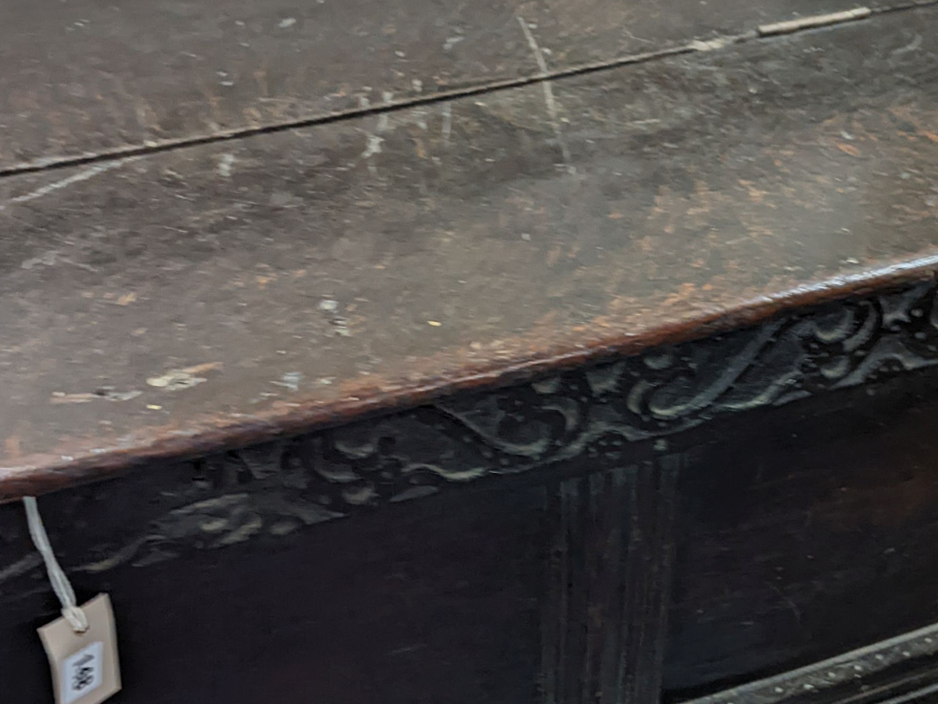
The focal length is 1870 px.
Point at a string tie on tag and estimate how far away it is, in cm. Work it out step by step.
Location: (54, 569)
Edge pixels: (25, 497), (80, 630)
Span in pixels = √((80 - 25)² + (630 - 497)²) = 144 px
Physical span ≈ 6.6 cm
Depth = focal length × physical span / span in pixels = 1870 × 6.6 / 144 = 85.7 cm
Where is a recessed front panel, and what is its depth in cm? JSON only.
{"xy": [286, 685], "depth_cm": 98.8}
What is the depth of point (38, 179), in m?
0.932
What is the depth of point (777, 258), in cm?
89.9
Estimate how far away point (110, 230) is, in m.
0.903
